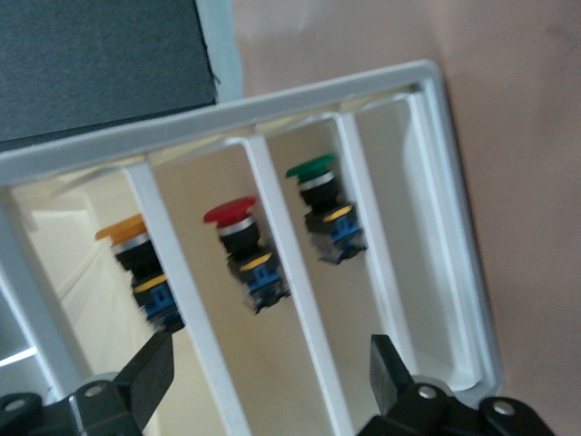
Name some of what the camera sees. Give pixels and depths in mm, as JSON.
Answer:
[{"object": "green button", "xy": [319, 194], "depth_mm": 255}, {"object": "red button", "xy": [238, 238], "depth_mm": 241}]

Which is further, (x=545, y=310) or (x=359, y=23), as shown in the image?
(x=359, y=23)

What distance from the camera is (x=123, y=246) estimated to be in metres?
0.216

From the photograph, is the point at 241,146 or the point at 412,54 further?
the point at 412,54

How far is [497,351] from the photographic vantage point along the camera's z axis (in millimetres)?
295

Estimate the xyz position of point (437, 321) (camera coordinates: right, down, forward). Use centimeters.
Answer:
(13.0, 9.0, 31.8)

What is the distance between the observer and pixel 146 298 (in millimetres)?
218

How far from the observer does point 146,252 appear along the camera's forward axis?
0.221 m

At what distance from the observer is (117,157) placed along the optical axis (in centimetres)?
17.0

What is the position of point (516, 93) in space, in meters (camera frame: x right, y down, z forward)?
(0.140, -0.081, 0.219)

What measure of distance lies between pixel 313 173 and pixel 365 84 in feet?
0.227

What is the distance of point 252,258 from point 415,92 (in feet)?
0.556

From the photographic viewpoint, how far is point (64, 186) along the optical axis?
0.614ft

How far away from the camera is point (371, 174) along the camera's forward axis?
29.4 cm

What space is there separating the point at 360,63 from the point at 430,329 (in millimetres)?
261

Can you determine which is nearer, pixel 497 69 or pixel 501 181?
pixel 497 69

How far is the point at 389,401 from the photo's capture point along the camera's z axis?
0.393 ft

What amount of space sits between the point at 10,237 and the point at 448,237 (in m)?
0.277
